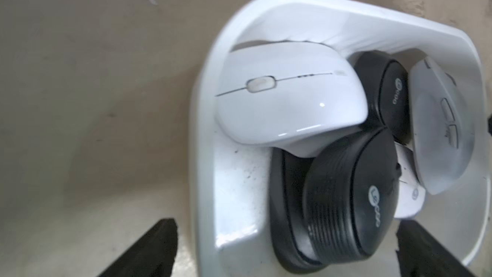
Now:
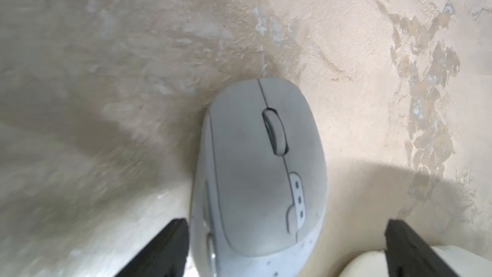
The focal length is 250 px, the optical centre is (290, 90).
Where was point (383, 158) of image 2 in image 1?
out of view
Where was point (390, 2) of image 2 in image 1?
out of view
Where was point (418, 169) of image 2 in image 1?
out of view
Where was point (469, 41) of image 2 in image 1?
out of view
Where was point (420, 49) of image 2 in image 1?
out of view
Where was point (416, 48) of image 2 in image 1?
out of view
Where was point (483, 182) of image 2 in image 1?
out of view
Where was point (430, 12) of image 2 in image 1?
out of view
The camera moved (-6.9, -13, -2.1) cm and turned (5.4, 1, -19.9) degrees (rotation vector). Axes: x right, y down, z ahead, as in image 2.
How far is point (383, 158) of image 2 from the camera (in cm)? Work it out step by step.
In image 1: out of view, so can't triangulate
Estimated depth ≈ 19.8 cm
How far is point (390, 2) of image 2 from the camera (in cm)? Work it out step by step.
In image 1: out of view, so can't triangulate
Estimated depth ≈ 19.2 cm
